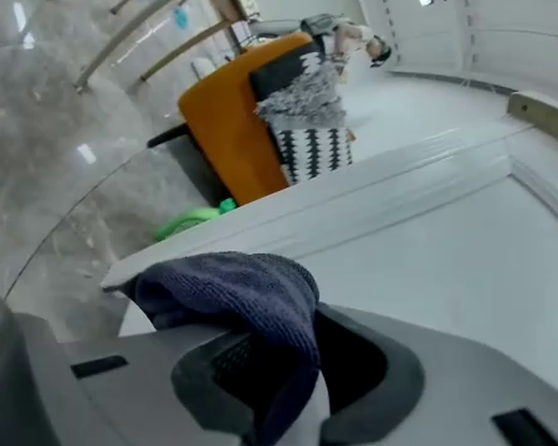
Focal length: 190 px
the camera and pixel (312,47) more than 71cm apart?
No
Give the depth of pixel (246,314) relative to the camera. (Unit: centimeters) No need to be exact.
About 8cm
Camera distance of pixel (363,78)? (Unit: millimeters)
About 2755mm
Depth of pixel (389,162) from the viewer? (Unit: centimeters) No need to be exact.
About 18cm
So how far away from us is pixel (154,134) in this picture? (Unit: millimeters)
About 584mm
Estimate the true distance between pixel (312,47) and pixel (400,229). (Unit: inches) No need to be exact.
About 20in
